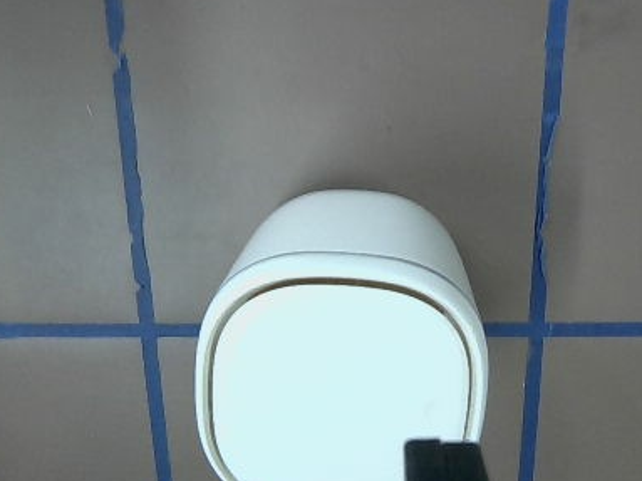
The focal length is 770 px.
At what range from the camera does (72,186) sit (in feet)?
1.55

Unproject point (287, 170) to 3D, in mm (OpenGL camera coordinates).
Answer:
(-19, 41, -457)

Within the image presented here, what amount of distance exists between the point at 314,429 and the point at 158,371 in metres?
0.18

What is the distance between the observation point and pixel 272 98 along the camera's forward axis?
1.450ft

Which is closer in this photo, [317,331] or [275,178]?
[317,331]

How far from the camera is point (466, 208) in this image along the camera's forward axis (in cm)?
45.5

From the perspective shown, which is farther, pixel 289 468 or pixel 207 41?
pixel 207 41

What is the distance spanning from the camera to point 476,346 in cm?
33.8

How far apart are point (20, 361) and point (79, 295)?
64mm

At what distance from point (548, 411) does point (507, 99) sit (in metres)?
0.21

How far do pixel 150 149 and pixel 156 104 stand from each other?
0.090 feet

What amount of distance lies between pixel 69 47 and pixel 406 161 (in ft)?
0.66

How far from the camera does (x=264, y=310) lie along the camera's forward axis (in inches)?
13.28

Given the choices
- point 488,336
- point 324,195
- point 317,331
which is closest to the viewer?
point 317,331

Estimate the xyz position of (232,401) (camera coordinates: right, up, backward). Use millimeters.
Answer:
(-39, -72, -355)

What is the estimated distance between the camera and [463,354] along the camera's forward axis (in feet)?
1.11

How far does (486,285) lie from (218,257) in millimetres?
165

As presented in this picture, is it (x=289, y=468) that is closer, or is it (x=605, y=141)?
(x=289, y=468)

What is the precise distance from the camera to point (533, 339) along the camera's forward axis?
0.48 m

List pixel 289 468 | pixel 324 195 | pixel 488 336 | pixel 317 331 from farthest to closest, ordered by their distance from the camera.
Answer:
pixel 488 336 → pixel 324 195 → pixel 289 468 → pixel 317 331

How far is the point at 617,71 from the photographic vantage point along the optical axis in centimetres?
41.7

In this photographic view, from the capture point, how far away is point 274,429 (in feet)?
1.18

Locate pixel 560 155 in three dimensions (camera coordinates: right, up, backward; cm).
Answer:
(13.9, 4.9, -43.7)
